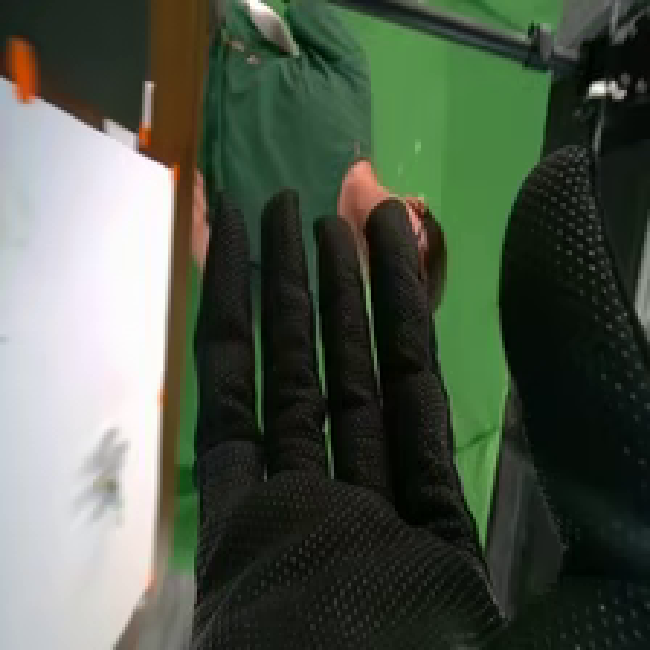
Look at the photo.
From where this photo was taken, how far away is the point at (573, 62)?
1) 42.5 centimetres 2) 25.6 centimetres 3) 9.3 centimetres 4) 15.4 centimetres
-> 1)
Can you tell me which is farther away, the point at (384, 146) or the point at (311, 146)?
1) the point at (311, 146) 2) the point at (384, 146)
-> 2)
the camera and the point at (88, 251) more than 17 centimetres apart?
1) Yes 2) No
-> 1)
What's the straight distance from the point at (384, 146) over to the point at (311, 146)?
1) 94.8 centimetres 2) 56.0 centimetres
-> 2)
What's the camera depth reading for the point at (178, 271)?
1) 70.2 centimetres 2) 39.8 centimetres
-> 2)
